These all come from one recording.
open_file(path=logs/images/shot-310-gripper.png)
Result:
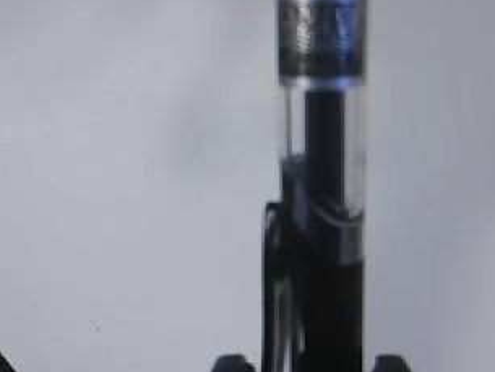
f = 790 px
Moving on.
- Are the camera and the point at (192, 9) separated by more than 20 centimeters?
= Yes.
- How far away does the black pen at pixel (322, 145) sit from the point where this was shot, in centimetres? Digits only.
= 10
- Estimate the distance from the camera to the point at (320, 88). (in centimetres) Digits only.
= 9
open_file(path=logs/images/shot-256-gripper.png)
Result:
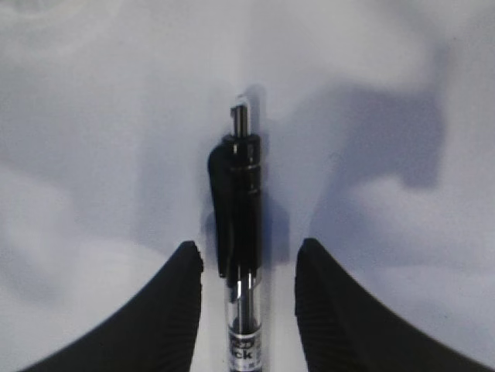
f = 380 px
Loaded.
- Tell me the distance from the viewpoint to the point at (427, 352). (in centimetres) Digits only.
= 6
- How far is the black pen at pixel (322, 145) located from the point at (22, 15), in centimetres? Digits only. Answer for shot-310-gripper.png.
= 26
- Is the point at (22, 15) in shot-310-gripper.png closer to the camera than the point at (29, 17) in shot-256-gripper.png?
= No.
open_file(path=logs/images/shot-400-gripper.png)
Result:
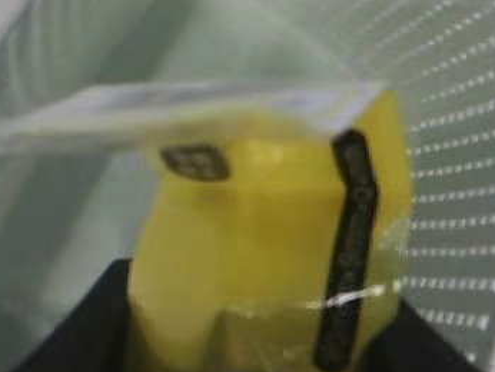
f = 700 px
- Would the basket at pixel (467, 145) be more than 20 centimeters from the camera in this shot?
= Yes.
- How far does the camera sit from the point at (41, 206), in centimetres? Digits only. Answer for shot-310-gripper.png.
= 34
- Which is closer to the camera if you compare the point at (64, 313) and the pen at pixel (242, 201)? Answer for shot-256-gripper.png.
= pen at pixel (242, 201)
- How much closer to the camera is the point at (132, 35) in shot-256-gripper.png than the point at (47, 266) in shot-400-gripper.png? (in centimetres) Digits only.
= 14
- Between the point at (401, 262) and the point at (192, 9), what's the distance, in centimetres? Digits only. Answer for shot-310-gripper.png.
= 13
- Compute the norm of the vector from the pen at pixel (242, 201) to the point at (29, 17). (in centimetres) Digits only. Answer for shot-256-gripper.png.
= 8
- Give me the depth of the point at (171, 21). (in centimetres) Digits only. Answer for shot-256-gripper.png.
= 11
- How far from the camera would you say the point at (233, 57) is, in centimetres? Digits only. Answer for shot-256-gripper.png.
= 11
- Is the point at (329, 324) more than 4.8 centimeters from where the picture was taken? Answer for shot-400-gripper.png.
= Yes.
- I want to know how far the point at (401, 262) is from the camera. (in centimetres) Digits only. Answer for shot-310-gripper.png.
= 31
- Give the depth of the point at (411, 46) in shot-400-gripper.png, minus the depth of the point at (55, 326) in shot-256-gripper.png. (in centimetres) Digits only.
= 13
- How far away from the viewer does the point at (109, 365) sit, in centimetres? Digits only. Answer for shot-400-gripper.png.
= 9
